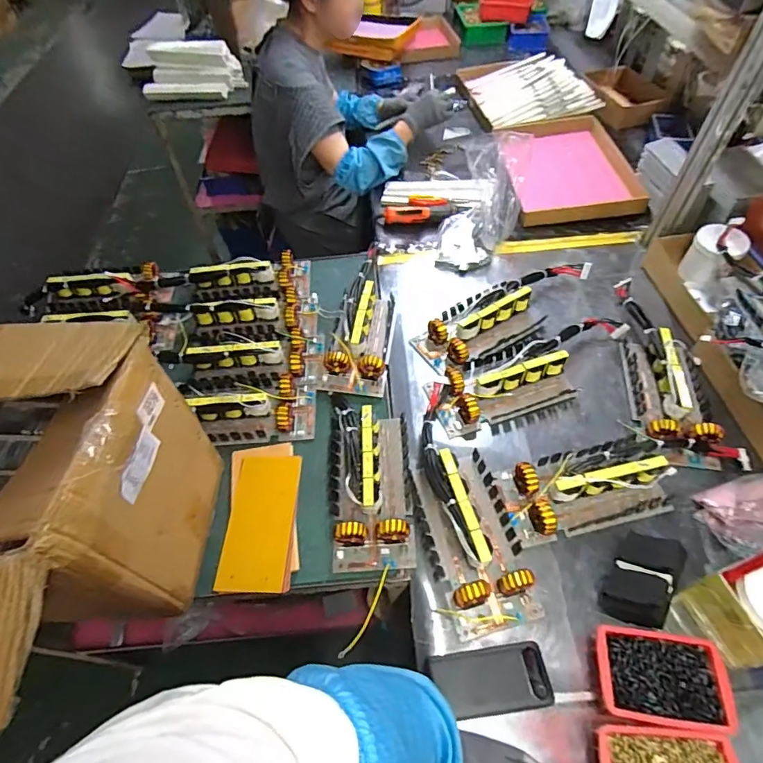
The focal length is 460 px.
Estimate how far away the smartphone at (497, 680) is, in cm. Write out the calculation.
Edge pixels: (439, 689), (547, 671)
True size across the view ≈ 14.4 cm
Size in pixels = √((547 − 439)² + (689 − 671)²) = 109 px
Depth = focal length × true size ÷ size in pixels = 460 × 14.4 ÷ 109 = 60.8 cm
